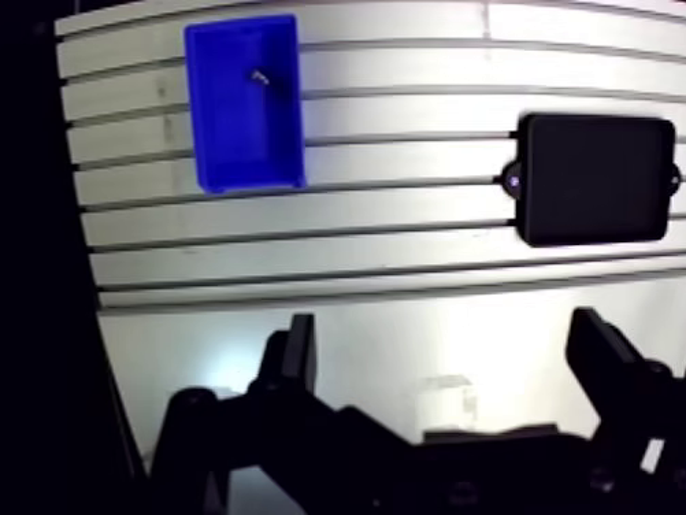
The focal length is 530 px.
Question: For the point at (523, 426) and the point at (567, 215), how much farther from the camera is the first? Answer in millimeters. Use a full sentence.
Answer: The front-to-back separation from the point at (567, 215) back to the point at (523, 426) is 92 mm.

